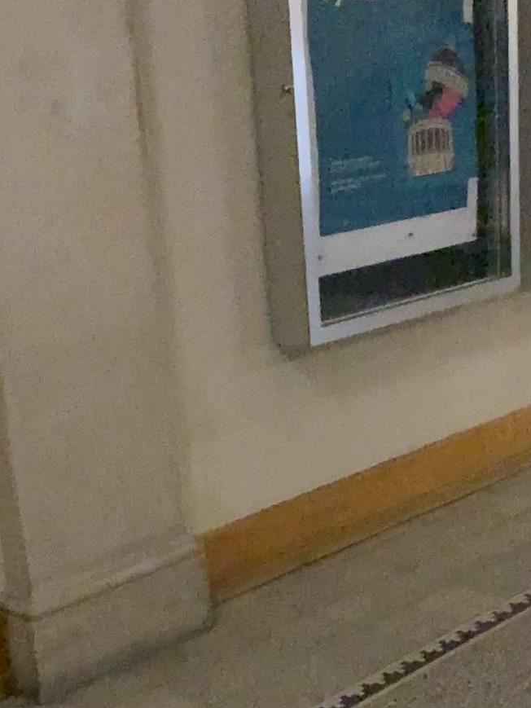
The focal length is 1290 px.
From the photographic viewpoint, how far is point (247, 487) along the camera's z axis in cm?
395

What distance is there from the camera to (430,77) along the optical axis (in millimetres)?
4251

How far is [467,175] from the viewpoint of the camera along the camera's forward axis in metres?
4.45

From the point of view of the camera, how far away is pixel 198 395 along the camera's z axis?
12.4ft

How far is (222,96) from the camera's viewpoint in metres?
3.73

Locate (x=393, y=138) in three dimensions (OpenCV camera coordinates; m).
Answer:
(0.40, -0.67, 4.16)

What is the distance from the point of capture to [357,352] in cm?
429

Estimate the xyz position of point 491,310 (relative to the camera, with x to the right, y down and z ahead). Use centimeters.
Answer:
(81, -16, 470)

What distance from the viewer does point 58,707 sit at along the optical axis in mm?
3230

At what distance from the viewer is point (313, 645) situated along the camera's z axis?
3466mm

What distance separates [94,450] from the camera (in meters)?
3.37

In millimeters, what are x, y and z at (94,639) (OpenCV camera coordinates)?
(-455, 759, 3382)
